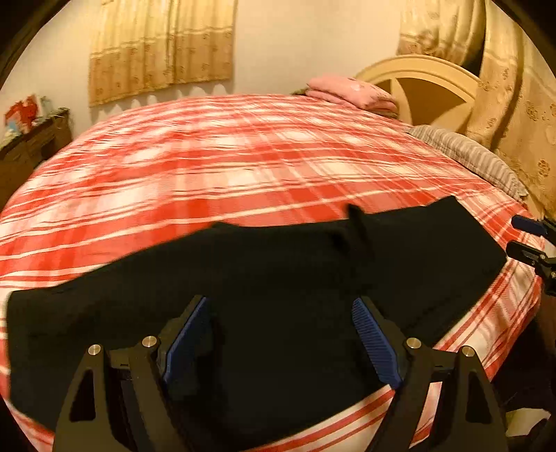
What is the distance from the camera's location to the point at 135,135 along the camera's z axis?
1.419 feet

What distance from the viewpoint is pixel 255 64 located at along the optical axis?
161.4 cm

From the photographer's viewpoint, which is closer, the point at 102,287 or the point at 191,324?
the point at 191,324

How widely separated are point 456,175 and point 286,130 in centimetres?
50.0

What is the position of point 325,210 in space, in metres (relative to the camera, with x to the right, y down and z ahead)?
(0.052, -0.034, 0.240)

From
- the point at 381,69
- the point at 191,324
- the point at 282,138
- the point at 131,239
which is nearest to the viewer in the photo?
the point at 191,324

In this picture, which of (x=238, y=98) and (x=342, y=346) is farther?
(x=238, y=98)

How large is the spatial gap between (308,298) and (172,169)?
0.905ft

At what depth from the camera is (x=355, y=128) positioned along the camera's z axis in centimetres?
60.7

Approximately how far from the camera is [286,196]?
255 mm

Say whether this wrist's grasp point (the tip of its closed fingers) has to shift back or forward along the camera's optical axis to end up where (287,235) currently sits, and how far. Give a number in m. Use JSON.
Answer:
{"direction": "forward", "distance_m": 0.040}

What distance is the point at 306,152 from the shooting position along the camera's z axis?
36.9 cm

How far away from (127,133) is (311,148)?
0.541 meters

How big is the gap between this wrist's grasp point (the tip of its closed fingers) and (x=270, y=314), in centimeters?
1.6

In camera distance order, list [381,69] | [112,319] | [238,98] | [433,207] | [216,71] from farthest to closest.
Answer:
[216,71] > [381,69] > [238,98] > [433,207] > [112,319]

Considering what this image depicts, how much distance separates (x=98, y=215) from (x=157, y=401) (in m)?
0.263

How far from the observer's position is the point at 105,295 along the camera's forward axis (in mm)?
115

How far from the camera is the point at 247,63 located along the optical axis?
158.4 cm

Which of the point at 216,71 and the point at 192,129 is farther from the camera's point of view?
the point at 216,71

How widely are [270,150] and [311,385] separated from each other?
36.2 cm

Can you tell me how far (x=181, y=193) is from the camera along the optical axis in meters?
0.239

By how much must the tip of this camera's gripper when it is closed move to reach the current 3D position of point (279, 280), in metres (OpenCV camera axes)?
(0.000, -0.006, 0.019)

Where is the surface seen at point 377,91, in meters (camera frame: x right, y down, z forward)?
(0.593, -0.899, 0.971)

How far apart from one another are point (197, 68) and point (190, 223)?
2.134m

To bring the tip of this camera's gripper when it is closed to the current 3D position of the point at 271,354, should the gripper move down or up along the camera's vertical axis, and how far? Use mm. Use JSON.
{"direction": "down", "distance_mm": 34}

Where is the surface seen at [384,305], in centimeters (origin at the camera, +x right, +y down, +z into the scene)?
(8.0, 5.0, 14.5)

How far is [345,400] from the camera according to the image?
98 millimetres
